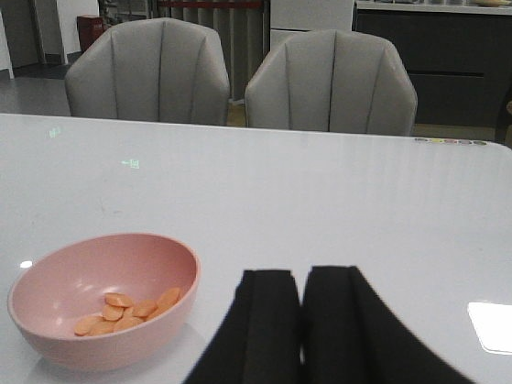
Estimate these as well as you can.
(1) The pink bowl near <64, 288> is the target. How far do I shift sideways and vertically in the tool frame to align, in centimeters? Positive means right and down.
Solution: (-18.0, 13.3)
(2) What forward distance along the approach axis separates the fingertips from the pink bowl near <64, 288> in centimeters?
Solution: 20.2
